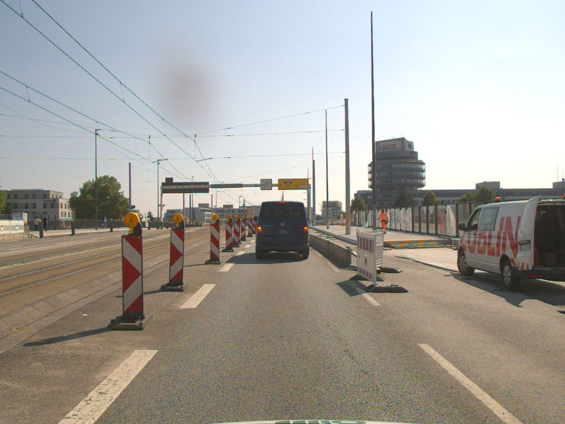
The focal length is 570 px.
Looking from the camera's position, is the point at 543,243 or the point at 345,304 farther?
the point at 543,243

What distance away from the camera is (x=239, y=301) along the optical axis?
10170 mm

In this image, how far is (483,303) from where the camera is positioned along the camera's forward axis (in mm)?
10098

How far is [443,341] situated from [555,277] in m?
6.28

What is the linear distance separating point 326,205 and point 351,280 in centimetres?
4717

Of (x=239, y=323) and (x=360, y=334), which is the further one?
(x=239, y=323)

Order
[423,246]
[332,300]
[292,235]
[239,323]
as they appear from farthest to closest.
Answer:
[423,246] > [292,235] > [332,300] > [239,323]

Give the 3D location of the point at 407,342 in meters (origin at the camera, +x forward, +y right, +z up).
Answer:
(7.20, 1.58, -1.57)

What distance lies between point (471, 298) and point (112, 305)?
6.52 meters

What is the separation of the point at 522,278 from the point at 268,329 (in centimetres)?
744

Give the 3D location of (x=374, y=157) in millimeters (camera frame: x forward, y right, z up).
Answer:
(31553, 5100, 2901)

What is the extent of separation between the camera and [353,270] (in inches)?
628

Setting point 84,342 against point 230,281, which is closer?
point 84,342

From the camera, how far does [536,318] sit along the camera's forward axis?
8.68 m

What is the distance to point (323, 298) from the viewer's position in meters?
10.7

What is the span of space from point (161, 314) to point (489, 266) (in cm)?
886

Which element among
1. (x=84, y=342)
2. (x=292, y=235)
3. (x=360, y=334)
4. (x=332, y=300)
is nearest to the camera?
(x=84, y=342)

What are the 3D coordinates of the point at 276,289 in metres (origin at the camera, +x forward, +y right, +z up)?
(11.82, -0.12, -1.53)

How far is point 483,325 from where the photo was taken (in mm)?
8106

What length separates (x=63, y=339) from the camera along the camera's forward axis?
7.10 m

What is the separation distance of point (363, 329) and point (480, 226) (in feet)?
28.0

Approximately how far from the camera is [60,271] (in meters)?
14.0

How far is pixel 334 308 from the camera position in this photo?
9.42 m
